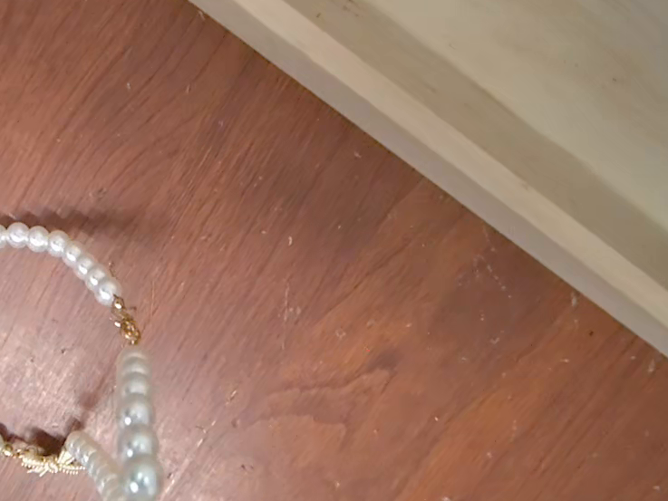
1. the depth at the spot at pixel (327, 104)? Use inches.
The spot at pixel (327, 104) sits about 8.0in away.
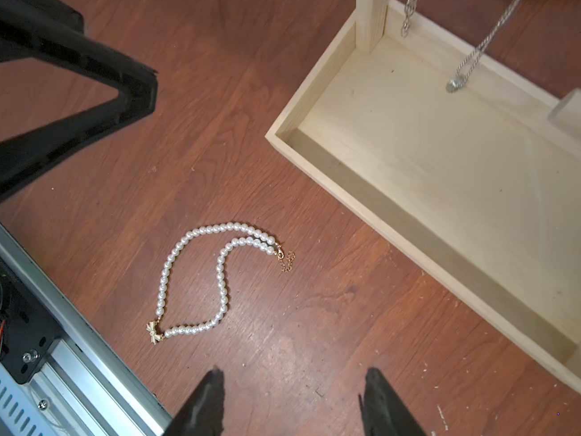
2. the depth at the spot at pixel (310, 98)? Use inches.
The spot at pixel (310, 98) sits about 10.8in away.
